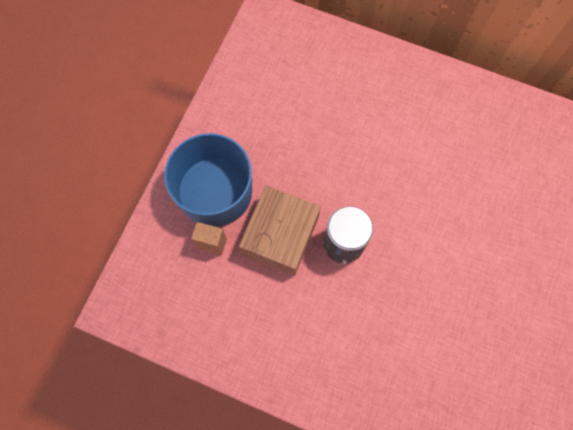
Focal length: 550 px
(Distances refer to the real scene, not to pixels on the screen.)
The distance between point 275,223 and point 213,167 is 18 centimeters.
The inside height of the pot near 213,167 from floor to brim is 9 centimeters.
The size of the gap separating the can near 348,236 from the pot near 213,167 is 14 centimeters.
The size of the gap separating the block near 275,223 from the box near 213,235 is 3 centimeters.
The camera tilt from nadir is 17 deg.
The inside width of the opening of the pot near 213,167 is 14 centimeters.
